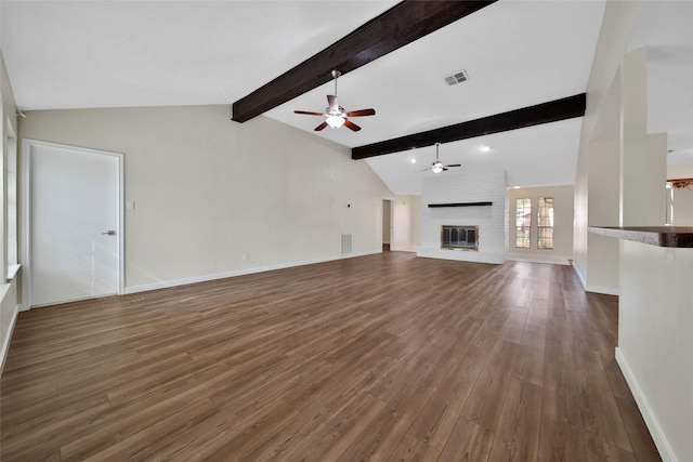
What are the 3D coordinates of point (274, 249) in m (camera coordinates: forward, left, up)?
(6.12, 1.67, -0.43)

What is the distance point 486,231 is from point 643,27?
657cm

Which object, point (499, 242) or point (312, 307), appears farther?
point (499, 242)

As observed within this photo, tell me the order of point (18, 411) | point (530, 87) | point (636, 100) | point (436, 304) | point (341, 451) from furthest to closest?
point (530, 87) > point (436, 304) > point (636, 100) > point (18, 411) > point (341, 451)

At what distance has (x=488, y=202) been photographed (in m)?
7.52

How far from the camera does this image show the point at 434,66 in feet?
12.2

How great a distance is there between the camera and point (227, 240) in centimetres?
527

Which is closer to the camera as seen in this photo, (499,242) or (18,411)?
(18,411)

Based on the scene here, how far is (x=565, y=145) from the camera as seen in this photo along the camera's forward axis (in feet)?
19.5

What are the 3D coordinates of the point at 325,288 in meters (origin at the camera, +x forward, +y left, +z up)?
(4.51, 0.36, -0.98)

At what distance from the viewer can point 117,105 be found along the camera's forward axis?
3.87 meters

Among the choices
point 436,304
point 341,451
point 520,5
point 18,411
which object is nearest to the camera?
point 341,451

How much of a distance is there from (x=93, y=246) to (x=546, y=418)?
543cm

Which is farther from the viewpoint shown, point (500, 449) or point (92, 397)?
point (92, 397)

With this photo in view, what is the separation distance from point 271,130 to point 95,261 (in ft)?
13.1

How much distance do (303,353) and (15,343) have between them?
270 centimetres

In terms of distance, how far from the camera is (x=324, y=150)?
7.40 meters

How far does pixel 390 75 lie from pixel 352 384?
4089 millimetres

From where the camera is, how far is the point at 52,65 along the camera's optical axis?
8.43 ft

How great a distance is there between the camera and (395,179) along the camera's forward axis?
934cm

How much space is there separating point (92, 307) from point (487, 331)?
4.88 m

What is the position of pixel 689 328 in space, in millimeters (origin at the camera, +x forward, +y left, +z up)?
(1156, -1497, -426)

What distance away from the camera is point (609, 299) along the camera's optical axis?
3990mm
